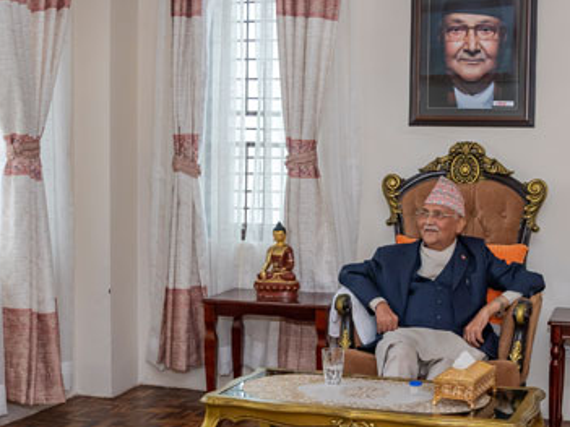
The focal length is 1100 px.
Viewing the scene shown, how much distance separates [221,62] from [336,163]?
826 mm

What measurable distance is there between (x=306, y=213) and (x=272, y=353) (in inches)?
30.9

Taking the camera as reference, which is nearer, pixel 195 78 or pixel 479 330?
pixel 479 330

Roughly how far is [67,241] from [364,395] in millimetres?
2430

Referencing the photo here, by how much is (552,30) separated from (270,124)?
153 centimetres

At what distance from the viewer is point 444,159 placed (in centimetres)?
546

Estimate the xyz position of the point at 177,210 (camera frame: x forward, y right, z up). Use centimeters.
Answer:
(592, -56, 1)

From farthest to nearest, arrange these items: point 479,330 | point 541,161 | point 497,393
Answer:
point 541,161 > point 479,330 > point 497,393

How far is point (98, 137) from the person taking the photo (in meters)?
5.86

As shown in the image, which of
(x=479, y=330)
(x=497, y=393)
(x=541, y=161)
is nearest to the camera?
(x=497, y=393)

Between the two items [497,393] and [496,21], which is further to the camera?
[496,21]

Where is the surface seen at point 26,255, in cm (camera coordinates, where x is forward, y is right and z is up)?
(525, -120, -20)

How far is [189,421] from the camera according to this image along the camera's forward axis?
17.7ft

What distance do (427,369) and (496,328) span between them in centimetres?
39

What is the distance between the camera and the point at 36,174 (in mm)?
5335

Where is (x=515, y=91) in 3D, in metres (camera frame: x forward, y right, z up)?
(5.46, 1.14, 0.60)

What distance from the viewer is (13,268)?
205 inches

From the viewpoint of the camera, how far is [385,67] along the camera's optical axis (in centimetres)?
572

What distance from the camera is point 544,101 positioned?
5.46m

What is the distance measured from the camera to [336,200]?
5.79m

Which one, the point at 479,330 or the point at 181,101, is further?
the point at 181,101

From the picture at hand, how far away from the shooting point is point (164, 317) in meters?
5.98

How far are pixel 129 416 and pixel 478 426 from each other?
2472 mm
